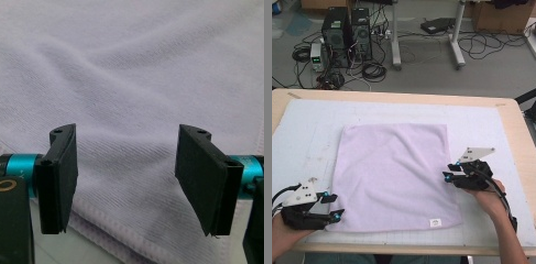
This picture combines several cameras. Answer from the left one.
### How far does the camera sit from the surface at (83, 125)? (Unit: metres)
0.142 m.

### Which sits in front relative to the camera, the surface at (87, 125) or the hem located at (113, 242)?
The hem located at (113, 242).

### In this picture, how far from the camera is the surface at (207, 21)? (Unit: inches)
9.3 in.

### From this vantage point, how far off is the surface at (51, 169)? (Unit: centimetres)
6.8 cm.

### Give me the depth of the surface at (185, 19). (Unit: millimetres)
233 mm.

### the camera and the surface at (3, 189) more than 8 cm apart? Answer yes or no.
No.

